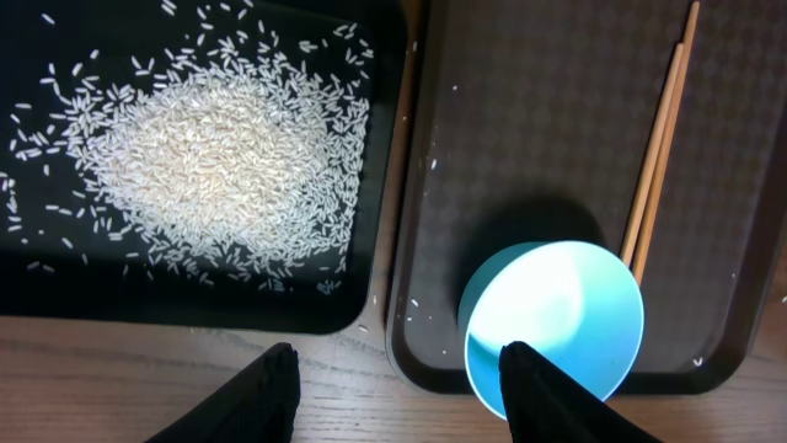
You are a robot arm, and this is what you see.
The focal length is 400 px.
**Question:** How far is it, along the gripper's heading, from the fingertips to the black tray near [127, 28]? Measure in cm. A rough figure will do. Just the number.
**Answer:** 16

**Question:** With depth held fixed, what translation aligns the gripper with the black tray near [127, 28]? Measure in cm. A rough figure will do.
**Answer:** 14 to the left, 7 up

